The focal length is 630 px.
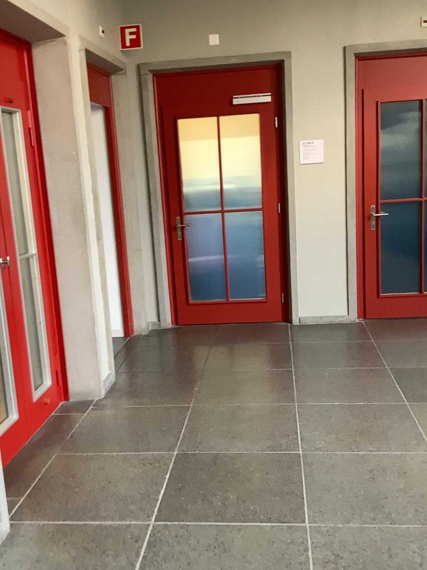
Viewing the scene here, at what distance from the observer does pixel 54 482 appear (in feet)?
10.5

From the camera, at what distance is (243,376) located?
15.1 feet

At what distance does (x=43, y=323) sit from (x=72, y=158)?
110 centimetres

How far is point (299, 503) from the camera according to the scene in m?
2.90

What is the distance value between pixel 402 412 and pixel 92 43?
3369 millimetres

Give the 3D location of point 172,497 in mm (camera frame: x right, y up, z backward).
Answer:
(-197, -1016, -3004)

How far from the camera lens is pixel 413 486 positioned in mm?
2984

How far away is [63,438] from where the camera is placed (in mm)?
3710

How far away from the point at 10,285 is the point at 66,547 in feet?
5.10

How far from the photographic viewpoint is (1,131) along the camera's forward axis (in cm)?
350

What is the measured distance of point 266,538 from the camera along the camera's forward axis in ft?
8.70

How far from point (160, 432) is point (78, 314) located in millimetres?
1020

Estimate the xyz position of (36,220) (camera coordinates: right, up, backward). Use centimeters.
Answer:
(-114, 42, -403)

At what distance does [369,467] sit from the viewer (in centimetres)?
317

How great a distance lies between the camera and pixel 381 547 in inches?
100

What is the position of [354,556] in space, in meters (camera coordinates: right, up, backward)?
(0.56, -1.08, -2.50)
